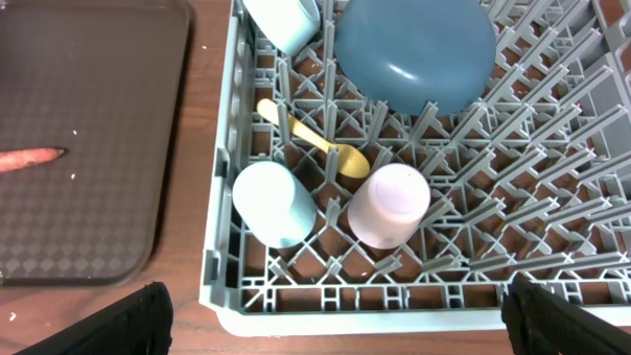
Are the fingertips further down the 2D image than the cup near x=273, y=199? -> yes
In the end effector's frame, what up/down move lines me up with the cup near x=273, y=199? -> down 6.2 cm
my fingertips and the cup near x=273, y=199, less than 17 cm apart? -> no
